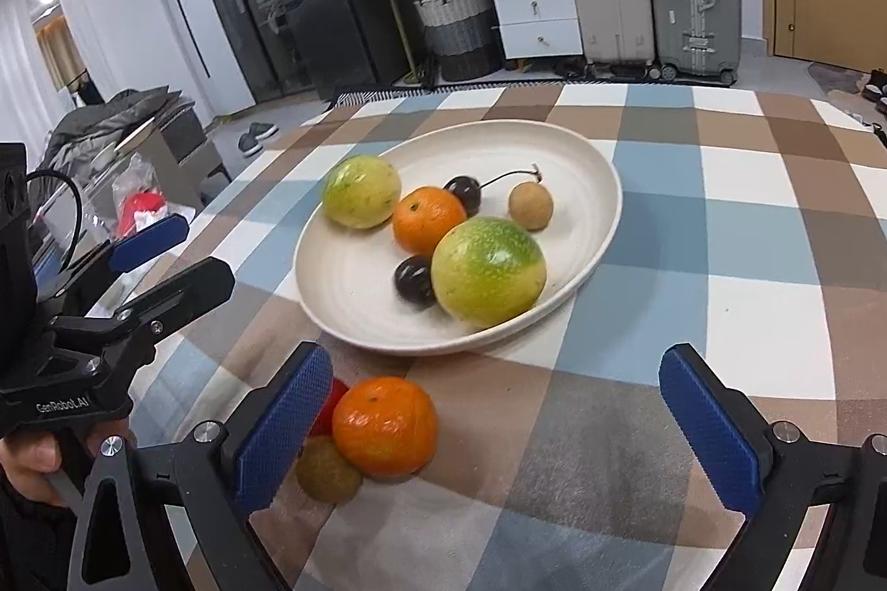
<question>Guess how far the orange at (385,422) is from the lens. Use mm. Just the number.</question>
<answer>125</answer>
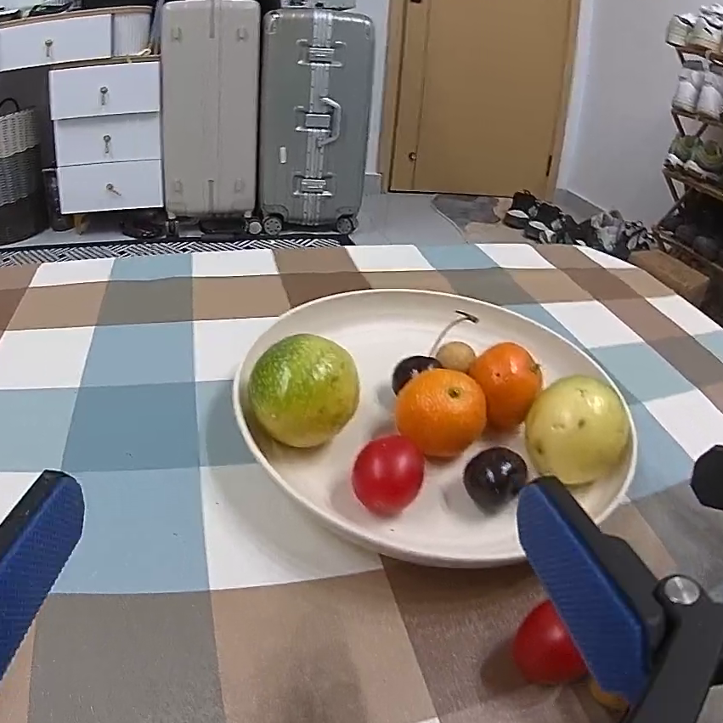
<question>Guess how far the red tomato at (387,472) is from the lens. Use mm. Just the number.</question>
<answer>191</answer>
